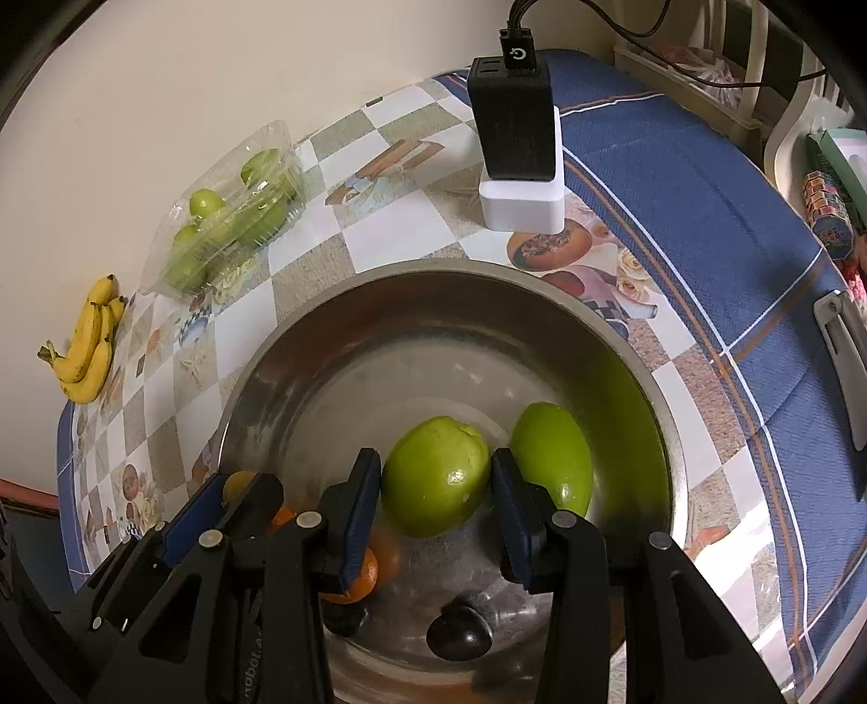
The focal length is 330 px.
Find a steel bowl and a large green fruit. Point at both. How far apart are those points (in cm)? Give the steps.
Steel bowl: at (399, 345), depth ≈ 17.9 cm
Large green fruit: at (438, 468), depth ≈ 10.8 cm
Difference in the image plane ≈ 5.0 cm
Depth difference = 17.9 − 10.8 = 7.1 cm
Total distance = √(difference in the image plane² + depth difference²) = √(5.0² + 7.1²) = 8.7 cm
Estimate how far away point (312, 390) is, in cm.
18.4
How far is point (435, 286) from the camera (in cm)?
15.8
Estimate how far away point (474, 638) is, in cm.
10.9
